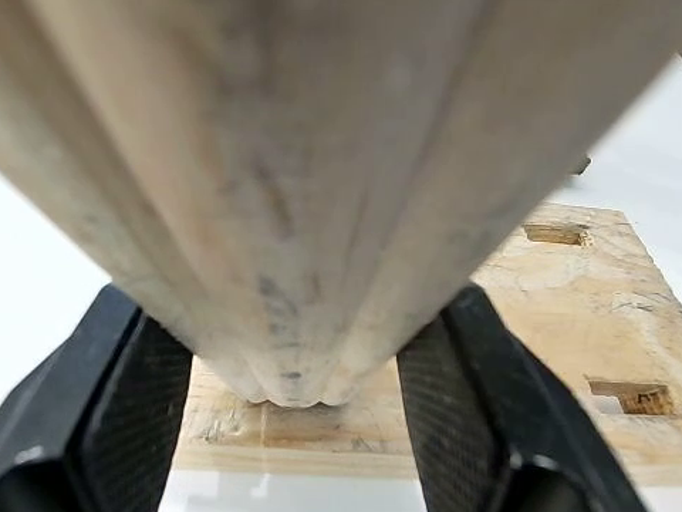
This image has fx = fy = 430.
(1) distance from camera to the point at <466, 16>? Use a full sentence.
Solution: The point at <466, 16> has a depth from the camera of 0.033 metres.
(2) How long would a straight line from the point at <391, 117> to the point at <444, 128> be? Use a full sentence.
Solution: Measured in 3D, the distance from the point at <391, 117> to the point at <444, 128> is 0.006 metres.
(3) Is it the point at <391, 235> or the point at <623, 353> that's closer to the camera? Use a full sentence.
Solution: From the camera's viewpoint, the closer of the point at <391, 235> and the point at <623, 353> is the point at <391, 235>.
